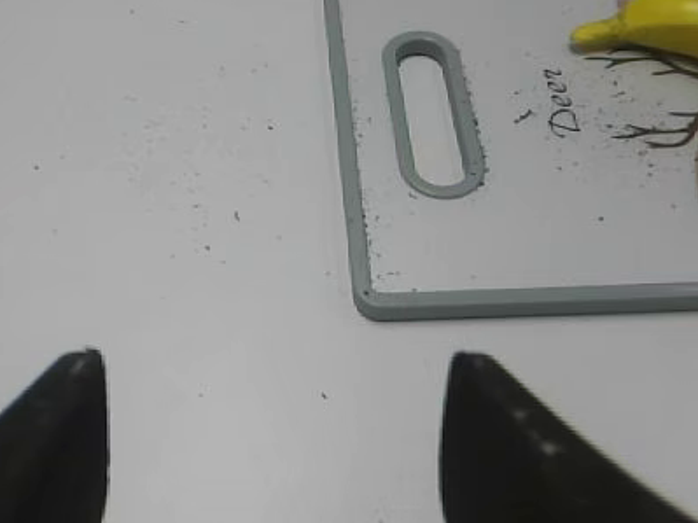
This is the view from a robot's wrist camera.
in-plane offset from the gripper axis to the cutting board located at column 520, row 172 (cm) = 11.9 right and 6.1 down
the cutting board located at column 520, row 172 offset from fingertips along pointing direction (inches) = 11.0
